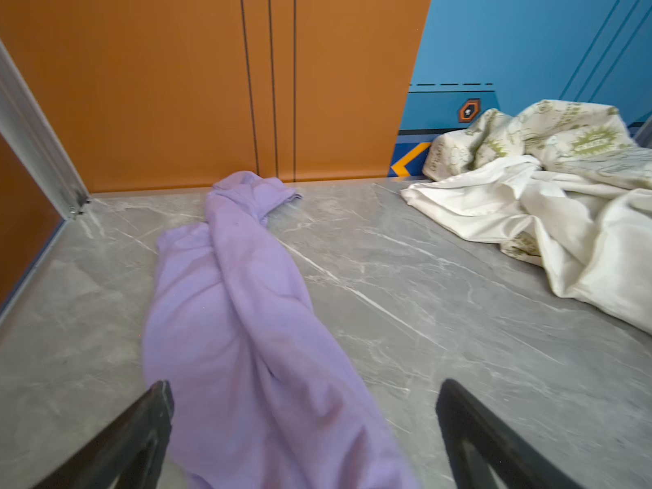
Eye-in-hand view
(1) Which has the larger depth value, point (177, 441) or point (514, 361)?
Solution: Point (514, 361)
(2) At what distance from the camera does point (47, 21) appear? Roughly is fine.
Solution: 33 centimetres
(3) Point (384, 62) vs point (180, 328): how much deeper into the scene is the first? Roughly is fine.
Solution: 16 centimetres
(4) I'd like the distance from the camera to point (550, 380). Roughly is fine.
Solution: 31 centimetres
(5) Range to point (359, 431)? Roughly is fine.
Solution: 22 centimetres
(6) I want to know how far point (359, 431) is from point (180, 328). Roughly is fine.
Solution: 20 centimetres
